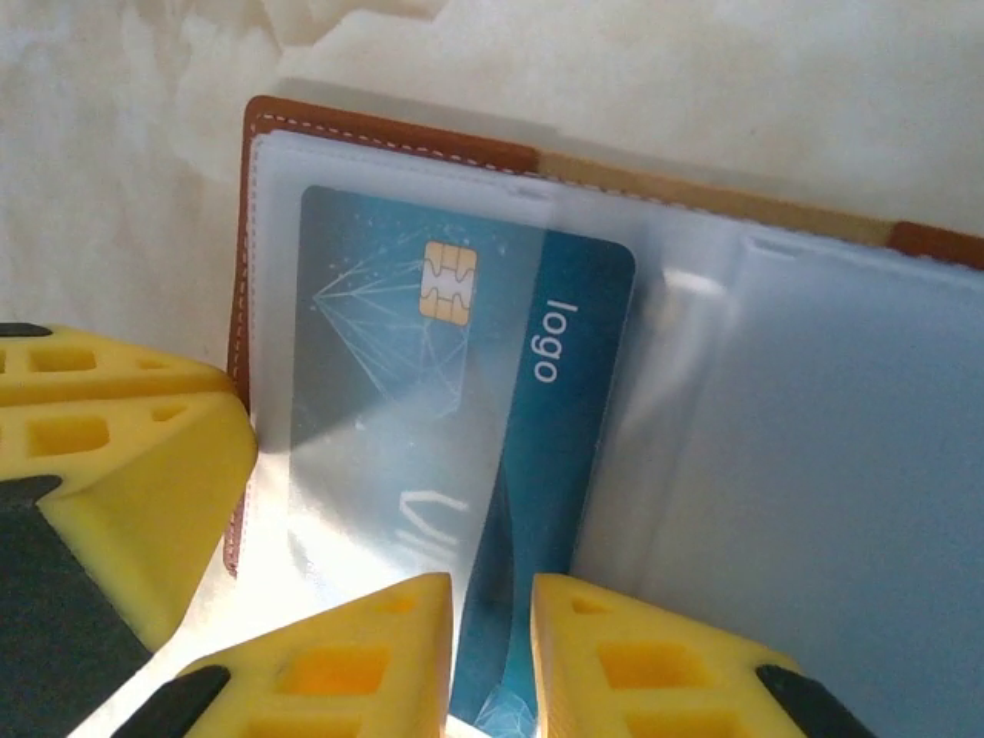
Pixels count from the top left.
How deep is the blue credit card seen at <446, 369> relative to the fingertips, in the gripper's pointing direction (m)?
0.013 meters.

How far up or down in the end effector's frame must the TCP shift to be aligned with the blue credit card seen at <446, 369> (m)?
Up by 0.034 meters.

